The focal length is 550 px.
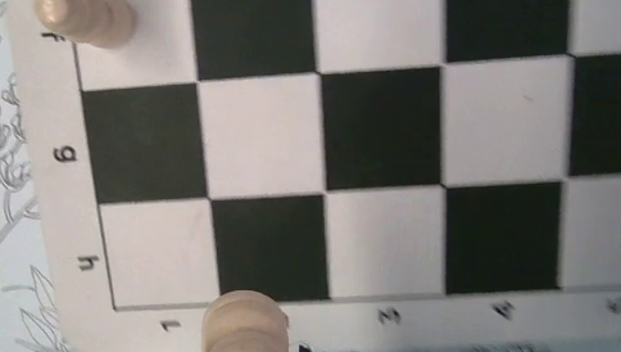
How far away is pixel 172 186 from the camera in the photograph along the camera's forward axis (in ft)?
0.573

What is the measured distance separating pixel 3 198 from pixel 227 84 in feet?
0.281

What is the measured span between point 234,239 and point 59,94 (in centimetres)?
7.2

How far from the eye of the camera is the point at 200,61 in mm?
167

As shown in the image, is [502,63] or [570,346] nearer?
[502,63]

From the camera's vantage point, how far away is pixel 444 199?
17.9 cm

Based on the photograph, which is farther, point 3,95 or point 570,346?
point 570,346

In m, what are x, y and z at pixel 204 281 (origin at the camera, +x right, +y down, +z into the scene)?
(-0.036, 0.036, 0.182)

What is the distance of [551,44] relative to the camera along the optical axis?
17.1cm

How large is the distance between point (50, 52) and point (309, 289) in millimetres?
112

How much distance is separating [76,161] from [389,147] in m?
0.100

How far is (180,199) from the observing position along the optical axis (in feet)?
0.576

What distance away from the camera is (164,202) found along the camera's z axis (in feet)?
0.576

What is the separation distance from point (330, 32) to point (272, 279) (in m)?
0.081

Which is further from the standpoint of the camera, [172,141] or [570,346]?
[570,346]

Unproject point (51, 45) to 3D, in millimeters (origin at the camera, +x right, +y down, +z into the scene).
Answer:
(-80, -40, 164)

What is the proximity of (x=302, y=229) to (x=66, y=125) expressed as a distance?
8.2cm

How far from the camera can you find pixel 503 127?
0.175m

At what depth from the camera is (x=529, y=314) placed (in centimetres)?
18.8

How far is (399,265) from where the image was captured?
18.3 cm

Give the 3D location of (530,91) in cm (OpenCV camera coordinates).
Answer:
(6.5, -2.5, 17.3)
